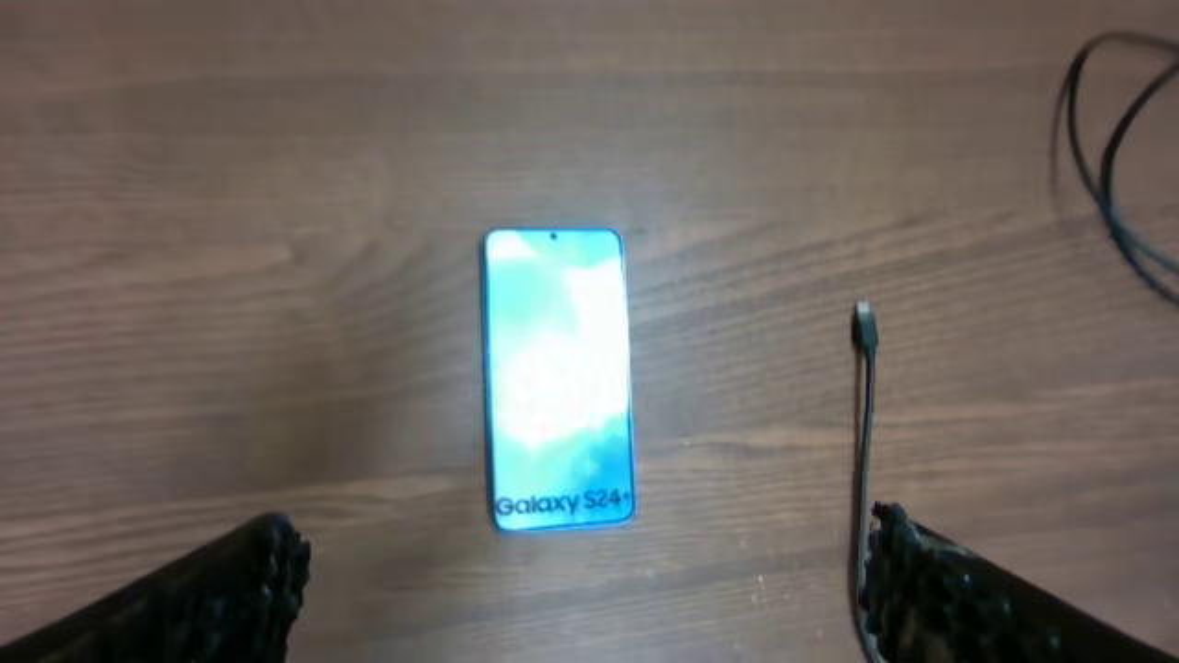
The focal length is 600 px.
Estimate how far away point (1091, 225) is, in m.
0.40
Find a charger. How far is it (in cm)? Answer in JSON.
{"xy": [864, 332], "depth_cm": 35.4}
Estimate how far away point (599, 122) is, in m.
0.34
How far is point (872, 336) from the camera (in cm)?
35.4
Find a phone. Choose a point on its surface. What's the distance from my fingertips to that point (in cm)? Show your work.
Where the fingertips would meet: pixel (585, 544), depth ≈ 9.5 cm
Phone: pixel (559, 376), depth ≈ 31.6 cm
Ahead = object depth - fingertip depth = 31.6 - 9.5 = 22.1 cm
Right of the fingertips ≈ -1.6 cm
Down from the fingertips ≈ -1.1 cm
Total distance = √(ahead² + right² + down²) = √(22.1² + (-1.6)² + (-1.1)²) = 22.2 cm
